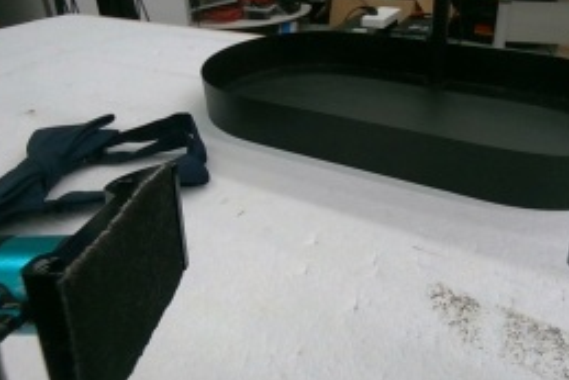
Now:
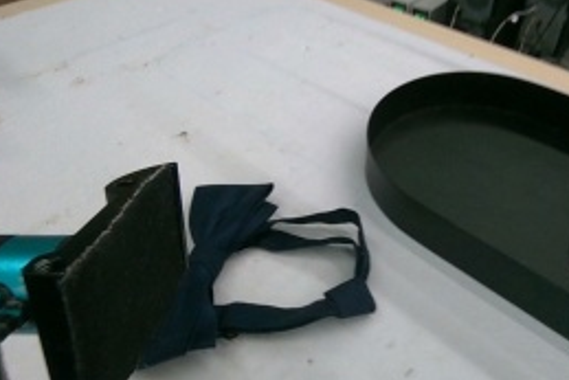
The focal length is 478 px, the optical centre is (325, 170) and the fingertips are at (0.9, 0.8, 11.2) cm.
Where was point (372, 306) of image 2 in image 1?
[206, 179]
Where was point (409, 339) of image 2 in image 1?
[241, 195]
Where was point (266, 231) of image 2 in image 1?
[107, 151]
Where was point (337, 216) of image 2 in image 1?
[173, 123]
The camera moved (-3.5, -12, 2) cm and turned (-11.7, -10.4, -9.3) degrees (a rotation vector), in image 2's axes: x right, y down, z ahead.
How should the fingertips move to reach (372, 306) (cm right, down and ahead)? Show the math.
Match in image 1: (206, 179)
Lens distortion: small
Corrected for the turn = (206, 179) rotated by (11.7, 10.4, 9.3) degrees = (302, 69)
Parallax in y = 69 - 306 = -237 px
Pixels from centre = 69 - 170 = -101 px
Depth = (focal length * move down - pixels from centre * move ahead) / parallax = (478 * (-12) - (-101) * 2) / (-237) = (-5736 - (-202)) / (-237) = -5534 / (-237) = 23.4 cm
Right of the camera = (x - centre x) * depth / focal length = (372 - 325) * 23.4 / 478 = 2.3 cm
Down from the camera = (y - centre y) * depth / focal length = (306 - 170) * 23.4 / 478 = 6.7 cm
Offset = (right, down, depth) - fingertips = (2.3, 6.7, 23.4) - (0.9, 0.8, 11.2) = (1.4, 5.9, 12.2) cm
Is that point where the fingertips would close? no
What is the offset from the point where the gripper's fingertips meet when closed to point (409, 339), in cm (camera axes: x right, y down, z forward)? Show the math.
Match in image 1: (241, 195)
Lens distortion: small
Corrected for the turn = (241, 195) rotated by (11.7, 10.4, 9.3) degrees = (333, 90)
Parallax in y = 90 - 339 = -249 px
Pixels from centre = 90 - 170 = -80 px
Depth = (focal length * move down - pixels from centre * move ahead) / parallax = (478 * (-12) - (-80) * 2) / (-249) = (-5736 - (-160)) / (-249) = -5576 / (-249) = 22.4 cm
Right of the camera = (x - centre x) * depth / focal length = (409 - 325) * 22.4 / 478 = 3.9 cm
Down from the camera = (y - centre y) * depth / focal length = (339 - 170) * 22.4 / 478 = 7.9 cm
Offset = (right, down, depth) - fingertips = (3.9, 7.9, 22.4) - (0.9, 0.8, 11.2) = (3.0, 7.1, 11.2) cm
Is that point where the fingertips would close? no
